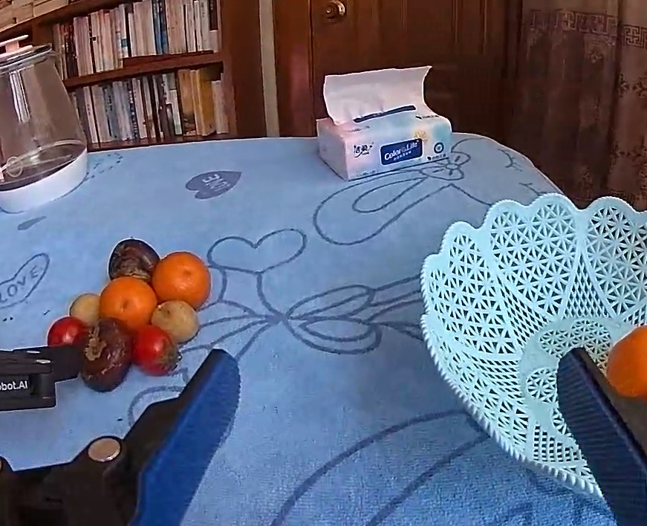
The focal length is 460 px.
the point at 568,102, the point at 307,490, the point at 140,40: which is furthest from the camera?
the point at 140,40

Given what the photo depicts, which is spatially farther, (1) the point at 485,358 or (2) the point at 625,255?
(2) the point at 625,255

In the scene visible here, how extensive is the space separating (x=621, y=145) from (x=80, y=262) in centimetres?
106.1

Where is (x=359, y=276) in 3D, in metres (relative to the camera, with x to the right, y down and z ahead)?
(0.024, 0.009, 0.311)

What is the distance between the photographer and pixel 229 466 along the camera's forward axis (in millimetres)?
190

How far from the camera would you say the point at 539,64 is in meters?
0.945

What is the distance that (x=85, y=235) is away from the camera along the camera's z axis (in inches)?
15.72

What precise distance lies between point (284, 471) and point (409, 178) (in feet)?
1.079

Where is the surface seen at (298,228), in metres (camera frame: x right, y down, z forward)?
(-0.020, -0.028, 0.373)

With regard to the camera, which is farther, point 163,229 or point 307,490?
point 163,229

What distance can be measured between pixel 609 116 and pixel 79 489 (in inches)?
43.33

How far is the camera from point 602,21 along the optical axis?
75.6 centimetres

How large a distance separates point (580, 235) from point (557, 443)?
142 millimetres

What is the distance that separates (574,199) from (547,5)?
1.576ft

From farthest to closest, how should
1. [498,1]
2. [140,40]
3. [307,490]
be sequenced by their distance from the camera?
[140,40] → [498,1] → [307,490]

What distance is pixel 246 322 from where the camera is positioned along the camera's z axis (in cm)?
27.7

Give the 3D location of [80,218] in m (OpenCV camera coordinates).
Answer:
(-0.257, -0.042, 0.431)

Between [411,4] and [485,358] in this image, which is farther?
[411,4]

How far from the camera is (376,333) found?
0.261 metres

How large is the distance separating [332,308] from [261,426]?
96 mm

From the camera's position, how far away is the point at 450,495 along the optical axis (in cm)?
16.6

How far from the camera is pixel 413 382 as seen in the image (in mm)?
225

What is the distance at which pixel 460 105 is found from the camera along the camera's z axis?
4.386 feet
